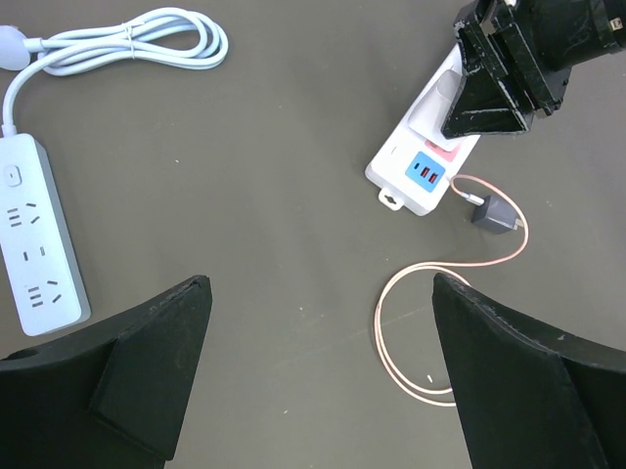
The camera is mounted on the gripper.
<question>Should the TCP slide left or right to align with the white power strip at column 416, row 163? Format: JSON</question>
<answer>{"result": "right"}</answer>
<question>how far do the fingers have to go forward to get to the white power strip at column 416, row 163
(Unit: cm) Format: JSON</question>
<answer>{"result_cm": 22.3}</answer>
